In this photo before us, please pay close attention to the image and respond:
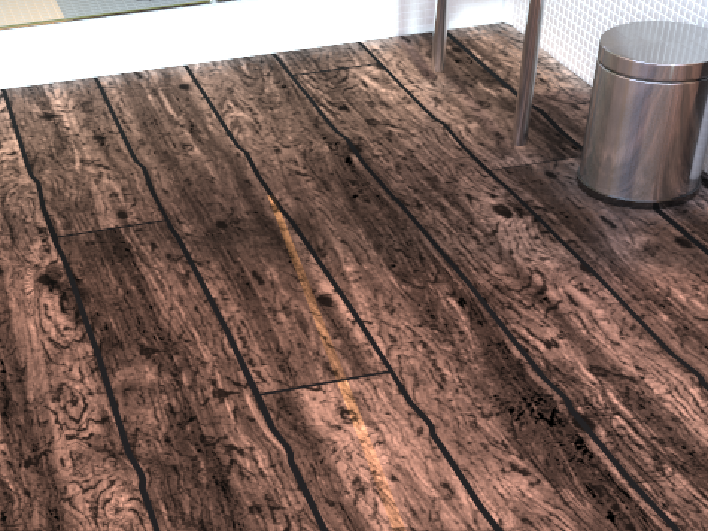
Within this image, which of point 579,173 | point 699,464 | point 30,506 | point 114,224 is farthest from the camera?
point 579,173

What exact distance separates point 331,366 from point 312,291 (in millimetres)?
223

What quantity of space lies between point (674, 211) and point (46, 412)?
48.0 inches

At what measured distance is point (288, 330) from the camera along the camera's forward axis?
213 centimetres

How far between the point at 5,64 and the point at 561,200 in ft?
4.22

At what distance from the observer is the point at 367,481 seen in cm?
181

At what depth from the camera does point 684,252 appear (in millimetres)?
2362

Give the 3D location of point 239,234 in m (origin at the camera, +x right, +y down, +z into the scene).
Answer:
(-0.21, -0.06, 2.40)

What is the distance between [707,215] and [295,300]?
2.59ft

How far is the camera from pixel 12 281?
2.25 metres

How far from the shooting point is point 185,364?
2037 millimetres

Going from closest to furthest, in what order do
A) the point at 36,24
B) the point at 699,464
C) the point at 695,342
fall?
1. the point at 699,464
2. the point at 695,342
3. the point at 36,24

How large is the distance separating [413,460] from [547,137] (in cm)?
110

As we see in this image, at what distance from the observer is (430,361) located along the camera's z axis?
6.75 feet

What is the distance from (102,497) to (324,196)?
0.94 metres

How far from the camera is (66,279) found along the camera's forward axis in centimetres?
225

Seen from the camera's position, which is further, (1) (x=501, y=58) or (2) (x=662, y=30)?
(1) (x=501, y=58)

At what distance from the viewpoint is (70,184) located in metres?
2.57

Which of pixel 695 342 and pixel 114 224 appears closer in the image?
pixel 695 342

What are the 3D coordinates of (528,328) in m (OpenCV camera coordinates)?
(0.27, 0.10, 2.14)

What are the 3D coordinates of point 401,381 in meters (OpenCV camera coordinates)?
(0.07, 0.18, 2.01)

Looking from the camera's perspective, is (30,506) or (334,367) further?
(334,367)

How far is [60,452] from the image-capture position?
6.04 ft
